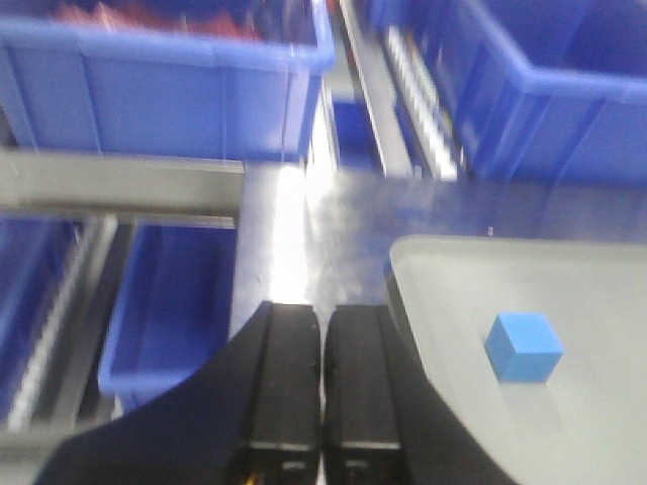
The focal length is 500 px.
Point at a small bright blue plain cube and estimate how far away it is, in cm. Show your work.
Location: (524, 349)
Opposite edges: (524, 313), (524, 381)
Span in the image = 381 − 313 = 68 px
Real span ≈ 4.6 cm
Depth = focal length × real span / span in the image = 500 × 4.6 / 68 = 33.8 cm
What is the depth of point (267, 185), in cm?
52.7
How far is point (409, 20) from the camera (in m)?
0.948
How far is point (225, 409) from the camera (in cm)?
7.5
